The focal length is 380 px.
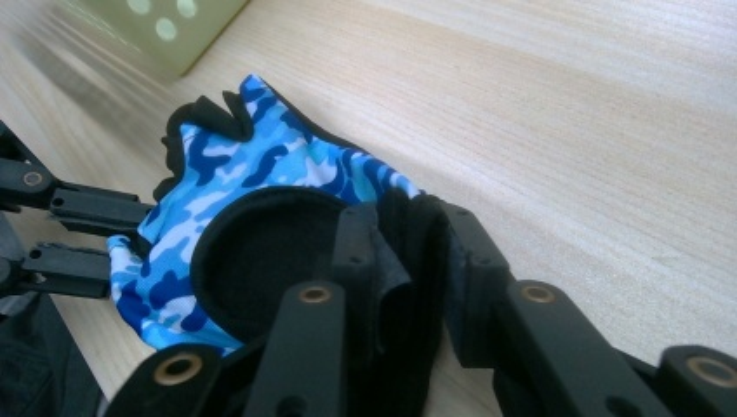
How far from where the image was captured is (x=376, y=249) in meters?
0.082

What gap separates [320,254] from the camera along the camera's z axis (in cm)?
9.4

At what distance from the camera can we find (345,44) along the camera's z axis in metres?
0.167

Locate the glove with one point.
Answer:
(252, 169)

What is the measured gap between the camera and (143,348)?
5.51 inches

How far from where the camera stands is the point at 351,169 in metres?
0.100

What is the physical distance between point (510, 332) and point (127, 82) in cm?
23.4

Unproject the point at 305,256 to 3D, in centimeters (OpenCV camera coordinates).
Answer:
(-1.6, 1.2, 9.5)

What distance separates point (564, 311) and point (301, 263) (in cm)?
5.8

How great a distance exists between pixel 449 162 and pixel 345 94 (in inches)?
2.18

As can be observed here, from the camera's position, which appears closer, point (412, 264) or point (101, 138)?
point (412, 264)

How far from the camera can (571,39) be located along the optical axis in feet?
0.432

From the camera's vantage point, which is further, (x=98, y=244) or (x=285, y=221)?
(x=98, y=244)

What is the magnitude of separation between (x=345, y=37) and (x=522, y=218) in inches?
4.40

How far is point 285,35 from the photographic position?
0.597 feet

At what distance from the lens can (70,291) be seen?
12.4cm

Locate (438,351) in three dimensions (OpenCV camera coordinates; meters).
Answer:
(0.017, 0.034, 0.088)

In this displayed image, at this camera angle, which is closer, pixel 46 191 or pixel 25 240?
pixel 46 191
